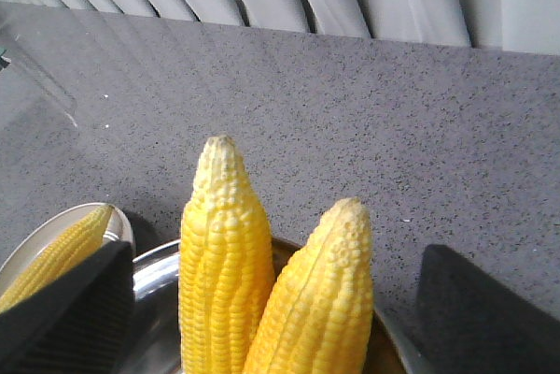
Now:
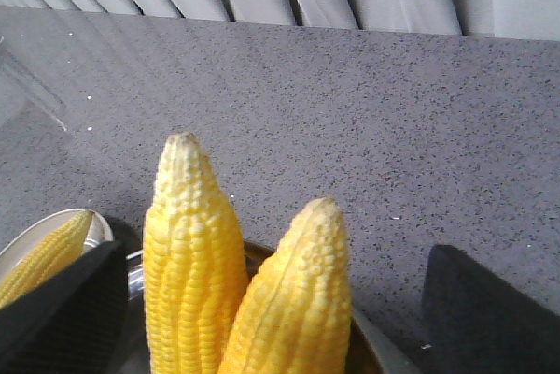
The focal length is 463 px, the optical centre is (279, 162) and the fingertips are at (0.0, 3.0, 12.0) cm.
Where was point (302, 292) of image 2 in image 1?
[331, 282]
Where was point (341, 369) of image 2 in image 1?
[363, 354]
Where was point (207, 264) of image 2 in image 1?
[240, 255]
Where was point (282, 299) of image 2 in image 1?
[312, 288]
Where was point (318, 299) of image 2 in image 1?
[345, 289]
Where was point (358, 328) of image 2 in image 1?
[378, 318]
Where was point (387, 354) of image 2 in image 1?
[404, 344]
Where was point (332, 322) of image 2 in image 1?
[357, 310]
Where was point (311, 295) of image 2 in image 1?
[339, 285]
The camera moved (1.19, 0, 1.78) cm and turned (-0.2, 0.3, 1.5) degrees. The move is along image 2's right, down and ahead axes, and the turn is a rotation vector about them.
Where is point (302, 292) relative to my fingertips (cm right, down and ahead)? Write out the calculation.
In image 1: (331, 282)
Lens distortion: small
Corrected for the turn = (331, 282) rotated by (0.2, -0.3, -1.5) degrees = (332, 279)
Parallax in x = 332 - 302 = 30 px
Pixels from centre = 332 - 279 = 53 px
Depth = (focal length * move right - pixels from centre * move ahead) / parallax = (463 * 1.19 - 53 * 1.78) / 30 = (550.97 - 94.34) / 30 = 456.63 / 30 = 15.2 cm
Right of the camera = (x - centre x) * depth / focal length = (302 - 279) * 15.2 / 463 = 0.8 cm
Down from the camera = (y - centre y) * depth / focal length = (292 - 162) * 15.2 / 463 = 4.3 cm
Offset = (right, down, depth) - fingertips = (0.8, 4.3, 15.2) - (0.0, 3.0, 12.0) = (0.8, 1.3, 3.2) cm
Would the fingertips close on that exact spot? no
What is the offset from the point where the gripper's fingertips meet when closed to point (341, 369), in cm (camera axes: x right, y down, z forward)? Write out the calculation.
In image 1: (363, 354)
Lens distortion: small
Corrected for the turn = (363, 354) rotated by (0.2, -0.3, -1.5) degrees = (365, 350)
Parallax in x = 365 - 341 = 24 px
Pixels from centre = 365 - 279 = 86 px
Depth = (focal length * move right - pixels from centre * move ahead) / parallax = (463 * 1.19 - 86 * 1.78) / 24 = (550.97 - 153.08) / 24 = 397.89 / 24 = 16.6 cm
Right of the camera = (x - centre x) * depth / focal length = (341 - 279) * 16.6 / 463 = 2.2 cm
Down from the camera = (y - centre y) * depth / focal length = (369 - 162) * 16.6 / 463 = 7.4 cm
Offset = (right, down, depth) - fingertips = (2.2, 7.4, 16.6) - (0.0, 3.0, 12.0) = (2.2, 4.4, 4.6) cm
Would the fingertips close on that exact spot? no
